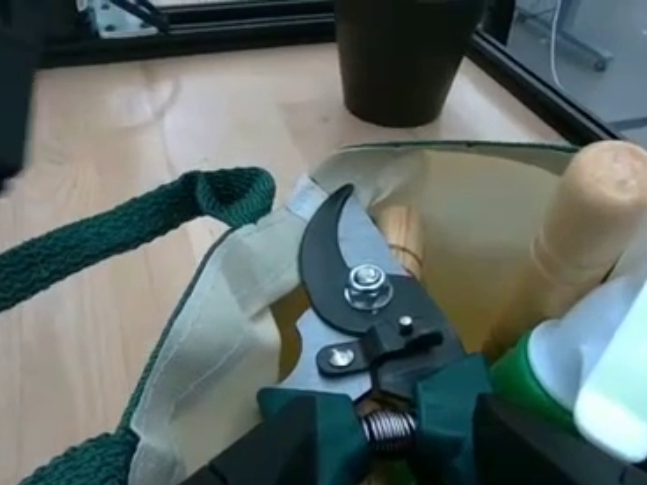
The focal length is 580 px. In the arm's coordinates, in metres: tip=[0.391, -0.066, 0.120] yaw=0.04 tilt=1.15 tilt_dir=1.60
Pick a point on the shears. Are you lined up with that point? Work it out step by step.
Shears: pixel (366, 334)
Spot straight below the gripper: (394, 419)
Offset right in the image ≈ -0.005 m
Offset up in the image ≈ 0.017 m
Image right, in the arm's axes = (cos(yaw), sin(yaw)) = (cos(0.04), sin(0.04)) = (0.999, 0.040)
Image up, in the arm's axes = (-sin(yaw), cos(yaw)) = (-0.040, 0.999)
Move = offset right × image right + offset up × image up = -0.005 × (0.999, 0.040) + 0.017 × (-0.040, 0.999) = (-0.006, 0.017) m
New position = tip + move = (0.391, -0.066) + (-0.006, 0.017) = (0.385, -0.049) m
Distance to move = √((-0.006)² + 0.017²) = 0.018 m
Lined up (within 0.02 m)? 0.018 < 0.02, so yes
